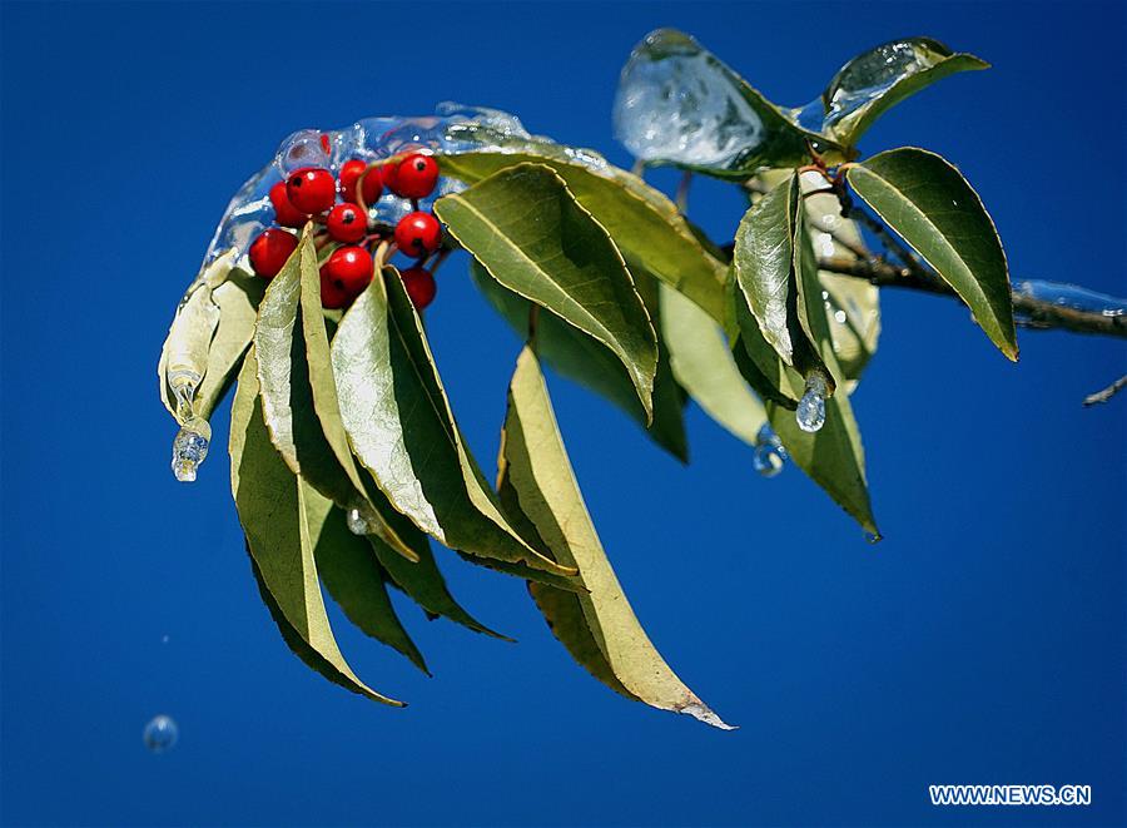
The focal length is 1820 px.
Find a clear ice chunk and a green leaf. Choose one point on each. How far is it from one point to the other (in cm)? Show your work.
Clear ice chunk: pixel (683, 105), depth ≈ 33.6 cm
Green leaf: pixel (581, 548), depth ≈ 31.2 cm
Offset across the image ≈ 8.2 cm
Depth offset = 33.6 - 31.2 = 2.4 cm
Total distance = √(offset across the image² + depth offset²) = √(8.2² + 2.4²) = 8.5 cm
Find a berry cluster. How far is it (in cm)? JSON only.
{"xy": [355, 226], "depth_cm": 32.8}
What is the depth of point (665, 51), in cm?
33.4
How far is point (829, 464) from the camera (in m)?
0.34
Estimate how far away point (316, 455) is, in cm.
28.8
